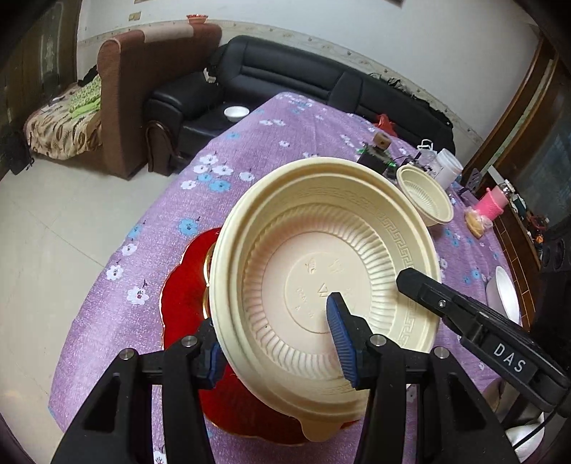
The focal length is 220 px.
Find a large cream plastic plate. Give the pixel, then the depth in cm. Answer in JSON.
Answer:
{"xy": [322, 271], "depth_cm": 14.2}

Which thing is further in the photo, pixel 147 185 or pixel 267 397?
pixel 147 185

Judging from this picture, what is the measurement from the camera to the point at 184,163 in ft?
3.753

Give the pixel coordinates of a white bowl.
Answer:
(505,296)

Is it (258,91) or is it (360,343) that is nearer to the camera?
(360,343)

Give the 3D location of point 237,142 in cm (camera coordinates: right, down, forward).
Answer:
(-7.9, -14.8, 34.0)

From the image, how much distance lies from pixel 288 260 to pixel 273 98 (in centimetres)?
56.7

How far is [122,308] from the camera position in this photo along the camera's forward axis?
0.494 ft

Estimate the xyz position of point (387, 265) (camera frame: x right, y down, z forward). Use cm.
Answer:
(7.6, 2.5, 15.2)

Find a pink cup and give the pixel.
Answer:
(494, 204)

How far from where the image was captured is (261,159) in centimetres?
33.2

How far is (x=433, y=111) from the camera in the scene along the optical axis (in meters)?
1.207

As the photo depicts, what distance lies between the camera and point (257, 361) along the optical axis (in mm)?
79

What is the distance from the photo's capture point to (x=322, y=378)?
102mm

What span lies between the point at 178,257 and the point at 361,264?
0.168m

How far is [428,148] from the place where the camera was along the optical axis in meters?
1.236

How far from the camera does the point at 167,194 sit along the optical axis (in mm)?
245

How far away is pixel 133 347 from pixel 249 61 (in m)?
1.592

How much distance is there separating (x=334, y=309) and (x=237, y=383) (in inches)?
3.82

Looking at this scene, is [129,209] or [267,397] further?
[129,209]
